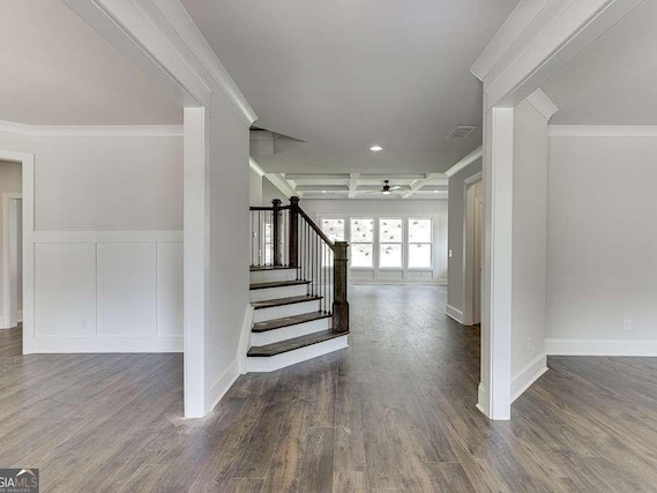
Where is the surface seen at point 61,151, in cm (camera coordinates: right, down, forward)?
(-307, -109, 439)

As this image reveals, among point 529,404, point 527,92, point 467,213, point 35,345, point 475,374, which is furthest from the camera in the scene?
point 467,213

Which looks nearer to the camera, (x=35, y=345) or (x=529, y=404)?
(x=529, y=404)

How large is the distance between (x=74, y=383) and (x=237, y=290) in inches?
64.2

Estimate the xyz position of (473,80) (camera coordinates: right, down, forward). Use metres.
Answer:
(1.18, -1.35, 3.03)

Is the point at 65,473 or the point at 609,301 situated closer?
the point at 65,473

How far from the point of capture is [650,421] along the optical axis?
263cm

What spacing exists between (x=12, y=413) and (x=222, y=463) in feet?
5.99

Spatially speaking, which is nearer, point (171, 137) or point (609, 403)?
point (609, 403)

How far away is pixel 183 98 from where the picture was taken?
261 cm

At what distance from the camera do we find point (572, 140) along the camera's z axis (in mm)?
4149

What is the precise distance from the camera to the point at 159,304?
14.3ft

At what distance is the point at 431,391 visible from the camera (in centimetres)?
321

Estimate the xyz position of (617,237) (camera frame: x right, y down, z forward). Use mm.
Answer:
(3252, -103, 4187)

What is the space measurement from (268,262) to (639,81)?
6286 mm

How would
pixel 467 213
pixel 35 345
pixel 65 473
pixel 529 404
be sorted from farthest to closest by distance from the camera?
1. pixel 467 213
2. pixel 35 345
3. pixel 529 404
4. pixel 65 473

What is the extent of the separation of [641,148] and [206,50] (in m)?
4.63

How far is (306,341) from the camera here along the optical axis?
4122mm

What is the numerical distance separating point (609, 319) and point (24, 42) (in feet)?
19.2

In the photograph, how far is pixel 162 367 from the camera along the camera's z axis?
12.6 ft

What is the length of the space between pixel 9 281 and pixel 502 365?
257 inches

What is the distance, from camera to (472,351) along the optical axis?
14.5 ft

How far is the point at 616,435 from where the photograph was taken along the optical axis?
2444 millimetres
